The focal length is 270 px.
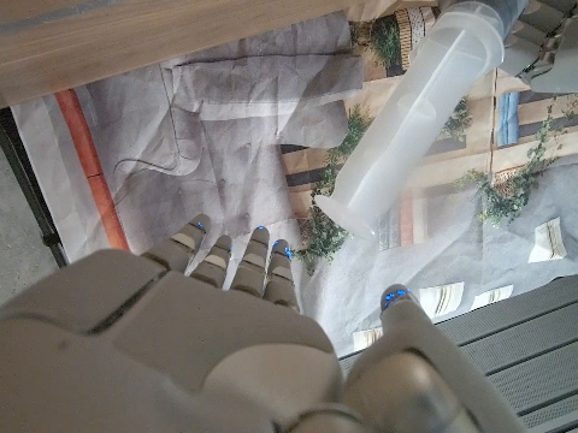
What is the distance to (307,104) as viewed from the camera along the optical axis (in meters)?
0.656

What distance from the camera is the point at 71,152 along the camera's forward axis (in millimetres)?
559

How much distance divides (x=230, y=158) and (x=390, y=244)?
1.551 ft

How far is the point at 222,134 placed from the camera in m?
0.614

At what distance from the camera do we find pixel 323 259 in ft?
2.341

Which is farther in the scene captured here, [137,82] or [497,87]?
[497,87]

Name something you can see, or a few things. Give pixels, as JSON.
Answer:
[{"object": "syringe", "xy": [419, 114]}]

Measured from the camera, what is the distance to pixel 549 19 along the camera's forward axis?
0.841 feet

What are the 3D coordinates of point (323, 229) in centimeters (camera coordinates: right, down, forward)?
(8.4, 3.1, 69.8)

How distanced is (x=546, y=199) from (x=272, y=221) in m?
0.782

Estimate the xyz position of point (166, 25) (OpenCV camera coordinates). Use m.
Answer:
(-0.198, -0.283, 0.428)

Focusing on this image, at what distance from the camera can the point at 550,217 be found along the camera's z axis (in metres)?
0.847

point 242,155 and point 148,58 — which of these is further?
point 242,155

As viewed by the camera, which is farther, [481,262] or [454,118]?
[481,262]

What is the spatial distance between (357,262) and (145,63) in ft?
2.165

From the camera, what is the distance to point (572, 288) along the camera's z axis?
70.54 inches

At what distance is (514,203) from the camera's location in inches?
31.11

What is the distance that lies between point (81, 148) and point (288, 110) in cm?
47.4
